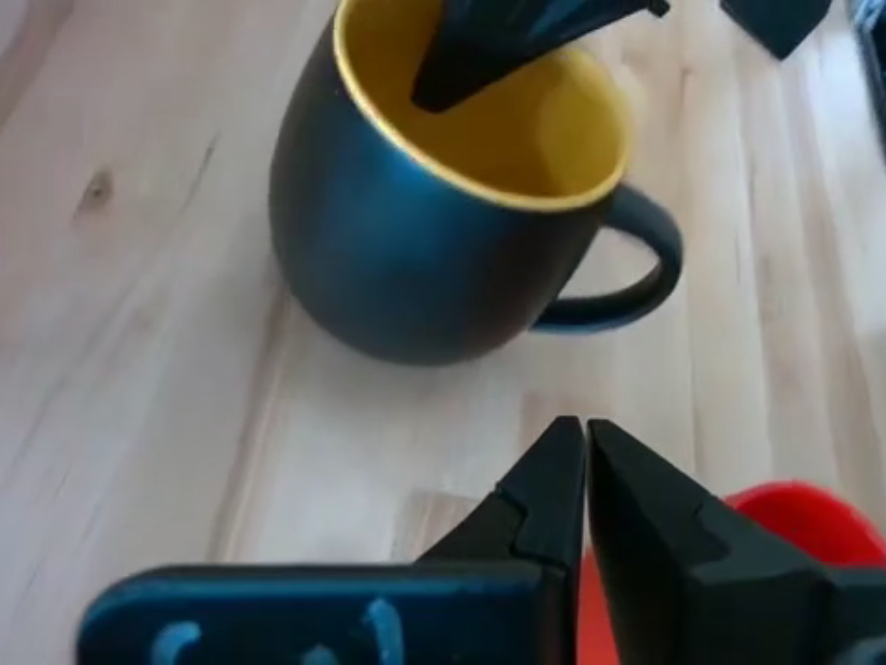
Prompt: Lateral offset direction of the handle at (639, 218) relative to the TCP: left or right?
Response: My answer: right.

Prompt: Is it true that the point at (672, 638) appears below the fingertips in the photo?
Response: Yes.

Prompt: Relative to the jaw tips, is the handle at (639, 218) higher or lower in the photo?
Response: The handle at (639, 218) is higher in the photo.

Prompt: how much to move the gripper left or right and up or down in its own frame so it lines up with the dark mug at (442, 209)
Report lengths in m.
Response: In gripper coordinates, pointing the fingers straight at the dark mug at (442, 209) calls for a shift of 0.031 m to the left and 0.036 m up.

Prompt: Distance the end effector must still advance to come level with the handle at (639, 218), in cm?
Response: Still 8.7 cm.

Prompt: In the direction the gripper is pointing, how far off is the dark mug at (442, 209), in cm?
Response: Still 4.6 cm.

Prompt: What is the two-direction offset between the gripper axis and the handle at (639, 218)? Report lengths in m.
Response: To center the handle at (639, 218) on the tool axis, the gripper moves 0.022 m to the right and 0.028 m up.

